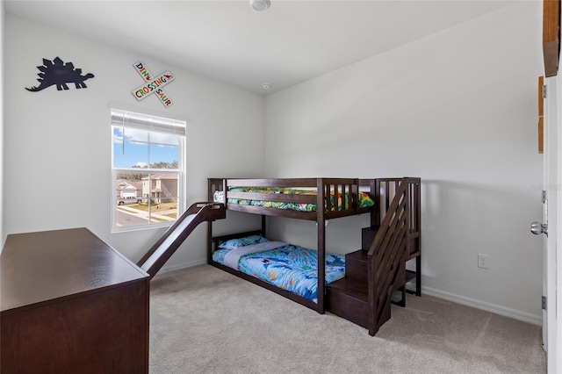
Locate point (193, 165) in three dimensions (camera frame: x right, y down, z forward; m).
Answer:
(-1.14, -0.28, 3.62)

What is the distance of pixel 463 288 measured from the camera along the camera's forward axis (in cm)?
254

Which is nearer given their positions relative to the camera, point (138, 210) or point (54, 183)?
point (54, 183)

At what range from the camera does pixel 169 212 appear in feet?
11.5

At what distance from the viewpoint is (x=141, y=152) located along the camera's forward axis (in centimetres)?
325

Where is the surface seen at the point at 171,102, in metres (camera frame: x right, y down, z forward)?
(-1.34, -1.04, 3.40)

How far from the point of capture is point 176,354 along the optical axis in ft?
5.83

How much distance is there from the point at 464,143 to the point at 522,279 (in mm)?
1208

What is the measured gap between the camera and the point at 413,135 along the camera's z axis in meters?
2.84

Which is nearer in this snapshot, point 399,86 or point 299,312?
point 299,312

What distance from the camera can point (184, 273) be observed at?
3.32 meters

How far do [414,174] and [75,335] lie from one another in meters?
2.87

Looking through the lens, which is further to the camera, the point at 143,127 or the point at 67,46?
the point at 143,127

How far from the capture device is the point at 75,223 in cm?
273

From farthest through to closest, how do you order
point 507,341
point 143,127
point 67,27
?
point 143,127, point 67,27, point 507,341

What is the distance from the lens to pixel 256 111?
437 centimetres

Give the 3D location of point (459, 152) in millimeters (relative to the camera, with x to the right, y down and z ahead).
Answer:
(1640, -318, 2551)

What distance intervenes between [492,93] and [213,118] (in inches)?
122

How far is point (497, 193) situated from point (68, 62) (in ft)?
13.4

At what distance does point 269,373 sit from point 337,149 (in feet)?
8.39

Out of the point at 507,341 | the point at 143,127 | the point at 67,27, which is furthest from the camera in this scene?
the point at 143,127

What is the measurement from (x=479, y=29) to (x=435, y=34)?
1.17 feet

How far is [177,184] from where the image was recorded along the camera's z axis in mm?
3559
